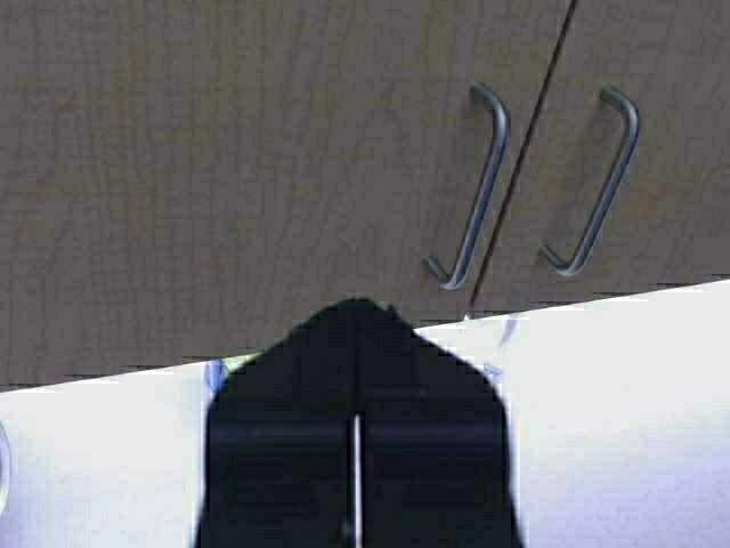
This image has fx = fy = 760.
- estimated depth of the spot at pixel (43, 254): 34 centimeters
- viewer distance to the spot at pixel (99, 452): 68 centimeters
- more distant: the spot at pixel (589, 362) or the spot at pixel (270, 331): the spot at pixel (589, 362)
- the spot at pixel (527, 469) depth: 76 centimeters
